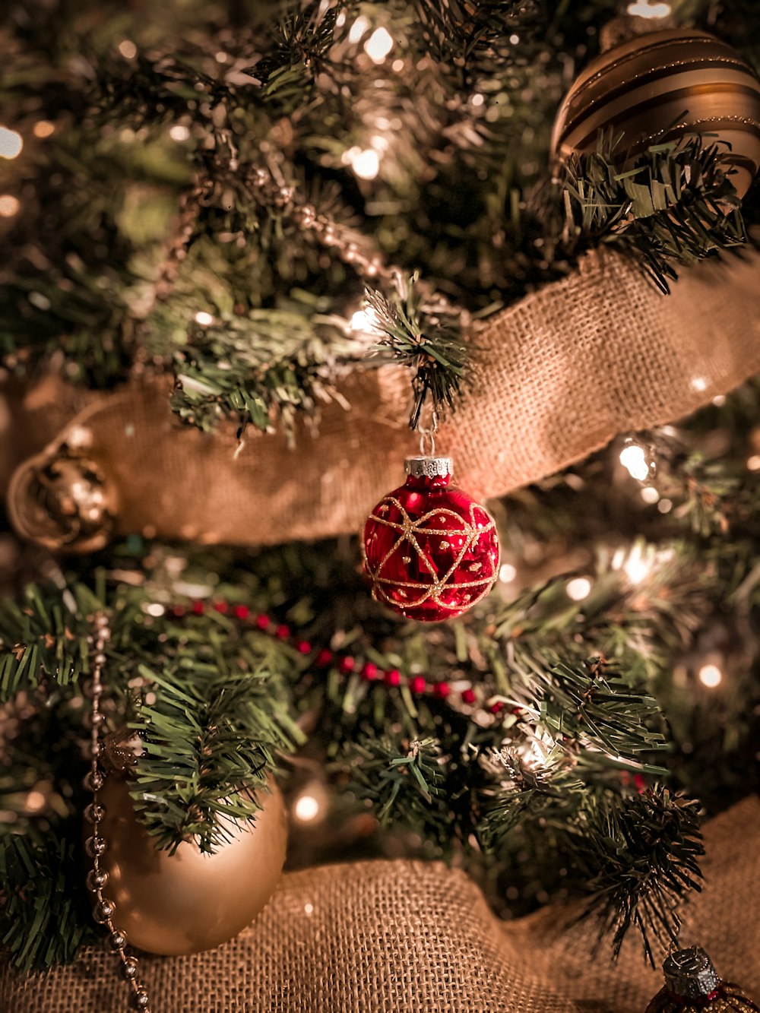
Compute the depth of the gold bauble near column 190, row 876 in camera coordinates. 0.351 m.
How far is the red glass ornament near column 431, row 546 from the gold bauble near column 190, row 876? 0.152 m.
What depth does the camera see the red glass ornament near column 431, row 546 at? 0.345 m.
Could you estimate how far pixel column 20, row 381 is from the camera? 0.479 m.
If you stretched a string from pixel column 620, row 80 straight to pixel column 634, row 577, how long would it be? 0.208 m.
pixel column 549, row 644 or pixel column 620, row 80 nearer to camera Pixel column 620, row 80.
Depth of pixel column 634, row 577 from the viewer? 0.431 m.
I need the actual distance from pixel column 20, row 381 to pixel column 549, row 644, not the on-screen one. 0.293 m.
